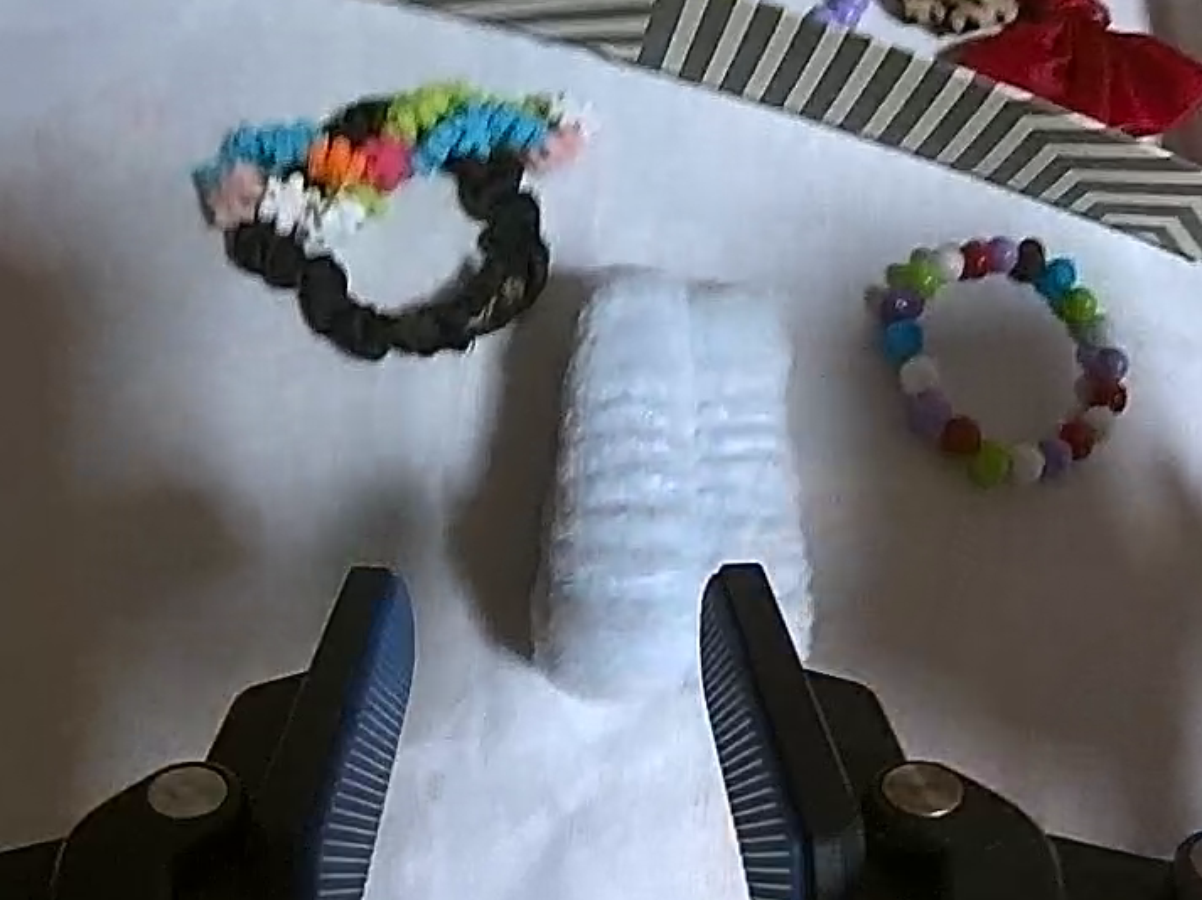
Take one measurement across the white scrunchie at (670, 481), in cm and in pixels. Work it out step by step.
Real span ≈ 7.7 cm
Opposite edges: (665, 695), (691, 286)
Span in pixels = √((691 − 665)² + (695 − 286)²) = 410 px
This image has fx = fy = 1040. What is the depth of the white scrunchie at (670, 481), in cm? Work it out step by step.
Distance from the camera = focal length × real span ÷ span in pixels = 1040 × 7.7 ÷ 410 = 19.5 cm
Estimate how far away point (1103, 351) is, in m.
0.24
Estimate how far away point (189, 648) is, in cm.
18.6
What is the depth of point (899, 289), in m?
0.24
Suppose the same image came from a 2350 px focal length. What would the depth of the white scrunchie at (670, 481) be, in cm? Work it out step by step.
Distance from the camera = focal length × real span ÷ span in pixels = 2350 × 7.7 ÷ 410 = 44.1 cm
